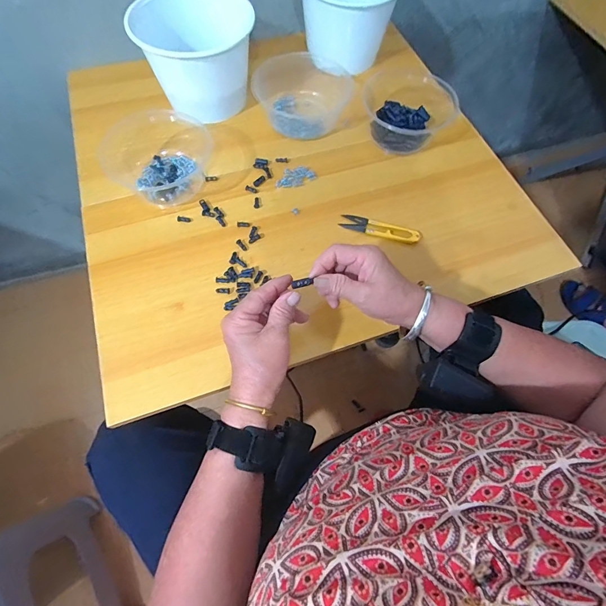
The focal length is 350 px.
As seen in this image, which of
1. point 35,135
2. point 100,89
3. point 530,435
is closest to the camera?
point 530,435

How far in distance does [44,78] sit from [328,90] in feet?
1.592

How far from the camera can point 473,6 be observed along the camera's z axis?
2.069 feet

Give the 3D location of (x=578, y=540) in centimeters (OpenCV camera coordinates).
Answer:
(13.0, 11.2, 16.3)

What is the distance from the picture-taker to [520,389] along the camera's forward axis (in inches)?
12.57

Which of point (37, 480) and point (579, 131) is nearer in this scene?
point (37, 480)

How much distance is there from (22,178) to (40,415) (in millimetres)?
507

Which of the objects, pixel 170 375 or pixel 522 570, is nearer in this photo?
pixel 522 570

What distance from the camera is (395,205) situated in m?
0.469

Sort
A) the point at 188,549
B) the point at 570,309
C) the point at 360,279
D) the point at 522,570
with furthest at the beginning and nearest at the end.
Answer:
1. the point at 570,309
2. the point at 360,279
3. the point at 188,549
4. the point at 522,570

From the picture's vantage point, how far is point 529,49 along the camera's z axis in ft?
2.460

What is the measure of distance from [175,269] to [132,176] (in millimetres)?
153

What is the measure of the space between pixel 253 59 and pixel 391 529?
68.9 centimetres

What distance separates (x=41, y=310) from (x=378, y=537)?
3.190 feet

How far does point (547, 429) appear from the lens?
0.773 feet

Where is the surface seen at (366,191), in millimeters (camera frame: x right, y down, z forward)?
(87, -154, 476)

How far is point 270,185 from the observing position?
1.549 ft

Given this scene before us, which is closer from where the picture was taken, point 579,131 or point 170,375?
point 170,375

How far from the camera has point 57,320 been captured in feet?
2.784

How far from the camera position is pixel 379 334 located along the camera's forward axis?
15.00 inches

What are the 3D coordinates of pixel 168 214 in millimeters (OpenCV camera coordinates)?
(-175, -114, 448)

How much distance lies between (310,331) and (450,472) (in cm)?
22.8

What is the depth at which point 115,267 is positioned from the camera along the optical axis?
41.7cm
